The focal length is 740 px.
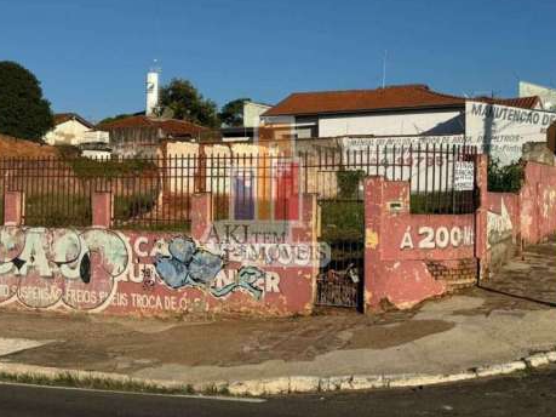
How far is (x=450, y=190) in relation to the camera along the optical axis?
12943 mm

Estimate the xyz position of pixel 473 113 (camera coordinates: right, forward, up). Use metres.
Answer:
(7.56, 28.97, 3.69)

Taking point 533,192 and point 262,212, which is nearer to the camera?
point 262,212

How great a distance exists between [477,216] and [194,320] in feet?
16.9

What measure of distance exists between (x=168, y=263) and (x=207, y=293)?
87cm

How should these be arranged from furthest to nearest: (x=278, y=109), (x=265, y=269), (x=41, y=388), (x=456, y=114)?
(x=278, y=109)
(x=456, y=114)
(x=265, y=269)
(x=41, y=388)

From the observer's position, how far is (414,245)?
12107 mm

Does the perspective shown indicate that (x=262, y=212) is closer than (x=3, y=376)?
No

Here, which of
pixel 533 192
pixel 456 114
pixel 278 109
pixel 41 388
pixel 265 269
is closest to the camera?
pixel 41 388

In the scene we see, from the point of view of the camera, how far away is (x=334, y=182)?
1449cm

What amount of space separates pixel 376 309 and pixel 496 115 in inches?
757

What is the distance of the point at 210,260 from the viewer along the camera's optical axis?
12641mm

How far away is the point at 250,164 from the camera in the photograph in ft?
42.2

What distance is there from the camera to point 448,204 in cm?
1291

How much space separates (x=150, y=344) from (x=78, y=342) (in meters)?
1.20

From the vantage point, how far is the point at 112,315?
1322 centimetres

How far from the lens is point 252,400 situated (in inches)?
315

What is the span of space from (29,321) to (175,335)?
3.13 meters

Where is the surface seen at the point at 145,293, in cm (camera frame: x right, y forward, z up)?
(-230, 1300, -149)

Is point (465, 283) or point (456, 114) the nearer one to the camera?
point (465, 283)

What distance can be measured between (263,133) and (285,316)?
23.5 metres

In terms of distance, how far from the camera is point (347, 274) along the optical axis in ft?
40.6

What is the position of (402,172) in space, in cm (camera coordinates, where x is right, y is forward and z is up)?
(207, 1243, 60)
